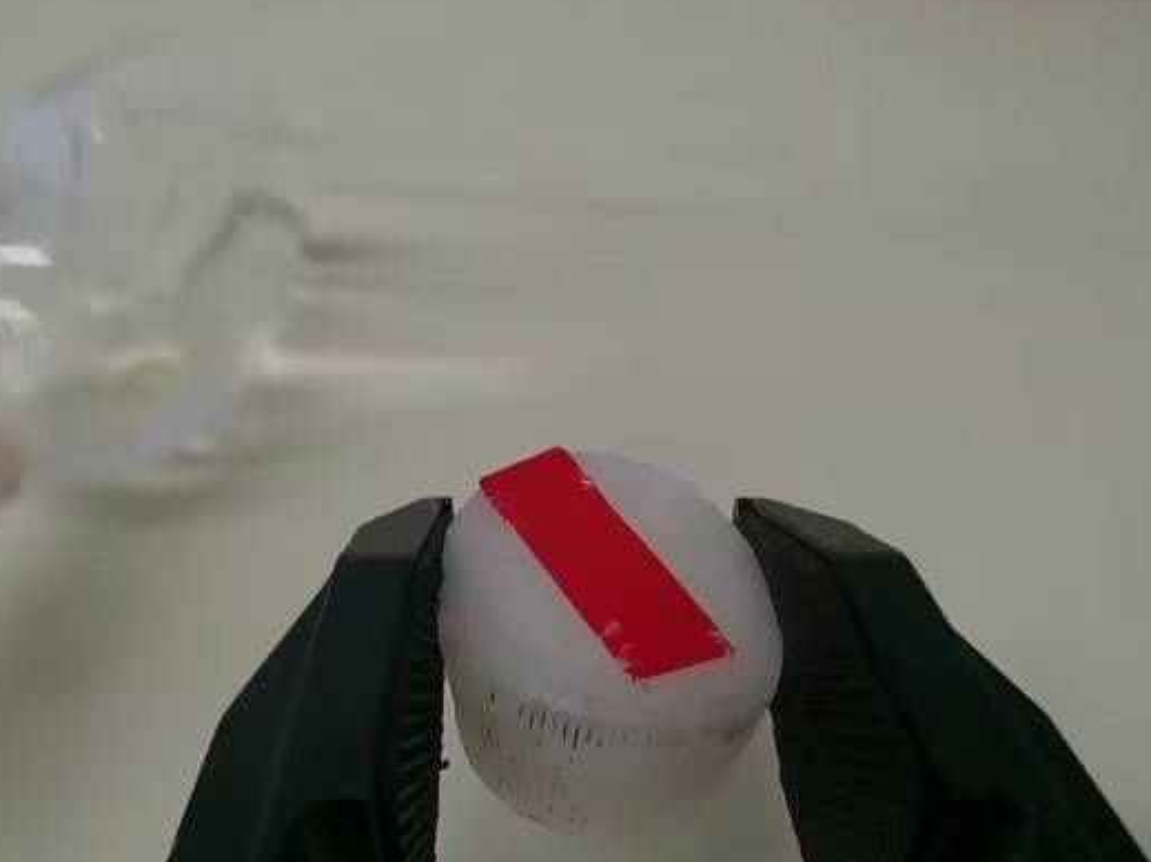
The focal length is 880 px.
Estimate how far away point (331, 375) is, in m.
0.208
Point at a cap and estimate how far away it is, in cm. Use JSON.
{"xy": [606, 632], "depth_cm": 7.5}
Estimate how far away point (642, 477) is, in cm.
9.1
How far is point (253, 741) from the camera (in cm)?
6.3
